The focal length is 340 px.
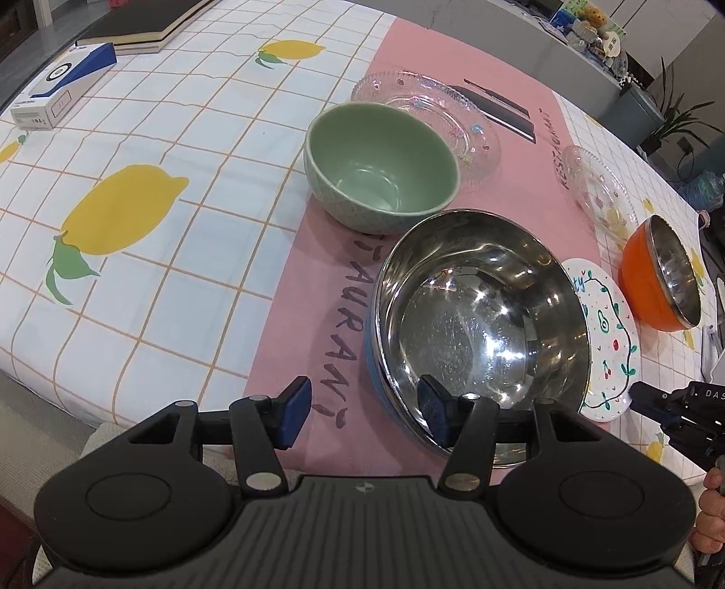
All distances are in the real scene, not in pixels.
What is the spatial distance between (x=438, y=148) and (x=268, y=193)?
11.8 cm

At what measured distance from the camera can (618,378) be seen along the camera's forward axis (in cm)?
23.7

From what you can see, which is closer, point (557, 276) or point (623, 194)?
point (557, 276)

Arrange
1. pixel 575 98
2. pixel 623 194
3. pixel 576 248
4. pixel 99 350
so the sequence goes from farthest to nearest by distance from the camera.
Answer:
1. pixel 575 98
2. pixel 623 194
3. pixel 576 248
4. pixel 99 350

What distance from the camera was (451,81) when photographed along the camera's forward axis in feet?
1.076

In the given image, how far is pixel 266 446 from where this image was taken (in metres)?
0.073

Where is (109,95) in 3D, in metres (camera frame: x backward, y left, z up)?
(-0.207, 0.245, 0.200)

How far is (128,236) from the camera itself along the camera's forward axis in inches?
6.97

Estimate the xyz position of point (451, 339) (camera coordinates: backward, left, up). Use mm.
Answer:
(-185, -49, -20)

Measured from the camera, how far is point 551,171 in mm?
316

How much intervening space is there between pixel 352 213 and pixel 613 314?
0.868ft

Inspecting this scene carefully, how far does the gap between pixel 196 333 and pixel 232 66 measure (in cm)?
26.2

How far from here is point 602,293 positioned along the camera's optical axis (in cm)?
26.2

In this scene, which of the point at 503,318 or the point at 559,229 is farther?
the point at 559,229

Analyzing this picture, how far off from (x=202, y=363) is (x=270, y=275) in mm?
65

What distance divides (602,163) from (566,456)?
0.471 m

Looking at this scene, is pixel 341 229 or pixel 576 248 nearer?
pixel 341 229

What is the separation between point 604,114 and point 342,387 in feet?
6.279

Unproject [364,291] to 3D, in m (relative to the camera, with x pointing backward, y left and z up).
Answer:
(-0.207, -0.001, 0.007)

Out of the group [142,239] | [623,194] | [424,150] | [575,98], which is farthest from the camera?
[575,98]

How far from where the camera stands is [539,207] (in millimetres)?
285

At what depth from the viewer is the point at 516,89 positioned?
37.7 centimetres

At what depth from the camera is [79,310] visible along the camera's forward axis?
0.503 ft
